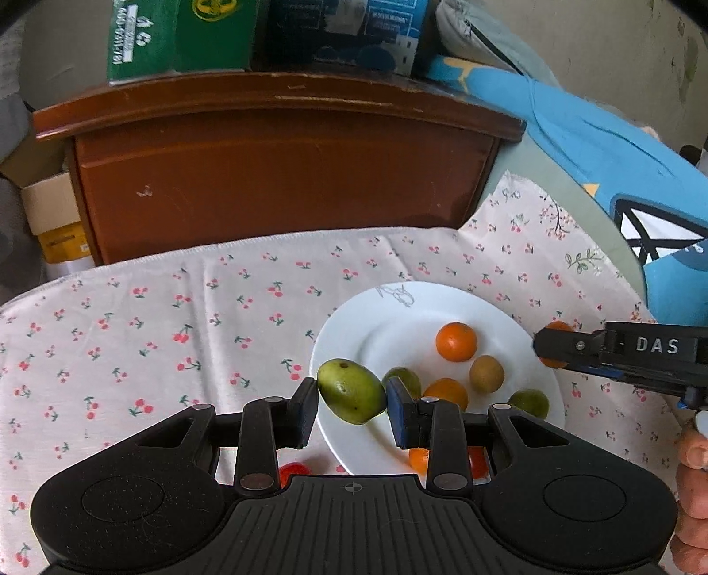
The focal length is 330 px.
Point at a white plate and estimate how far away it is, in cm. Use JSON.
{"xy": [384, 328], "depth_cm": 26.0}
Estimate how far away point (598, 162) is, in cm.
24.0
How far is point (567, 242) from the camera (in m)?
0.29
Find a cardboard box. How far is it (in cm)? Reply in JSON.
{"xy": [375, 34], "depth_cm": 36.1}
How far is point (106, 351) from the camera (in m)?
0.20
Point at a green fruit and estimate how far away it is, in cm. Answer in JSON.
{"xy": [350, 390], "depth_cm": 14.2}
